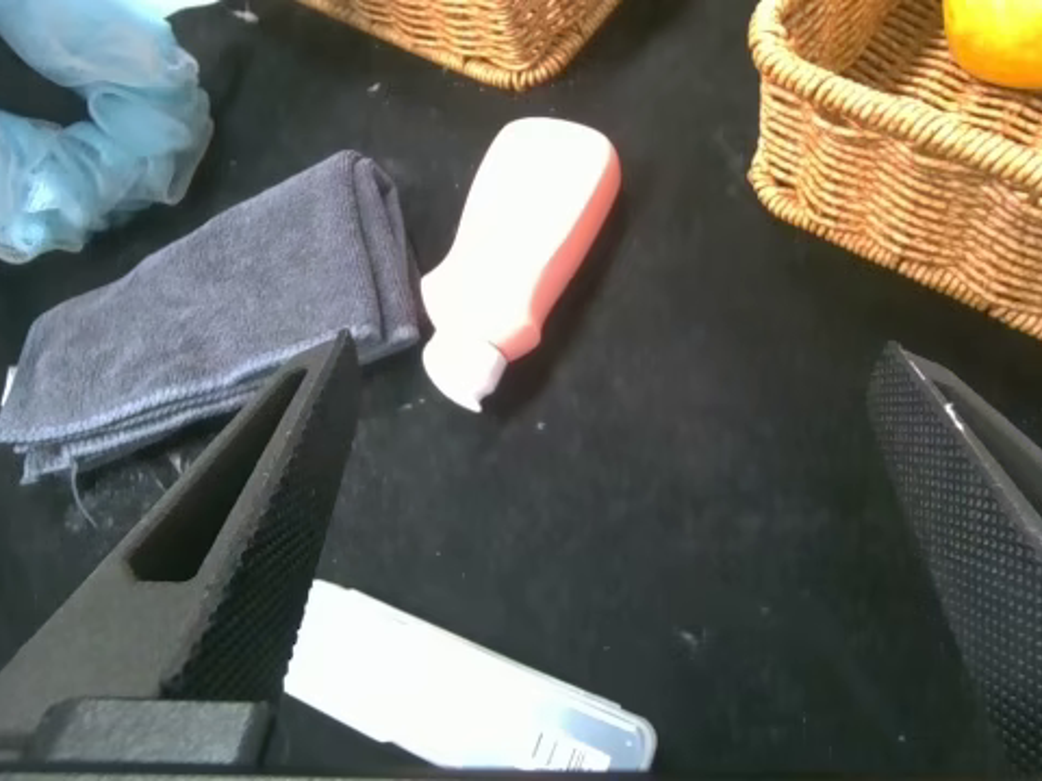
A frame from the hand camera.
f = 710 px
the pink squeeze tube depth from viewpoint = 263 millimetres
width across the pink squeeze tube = 46 millimetres
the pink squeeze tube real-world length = 115 millimetres
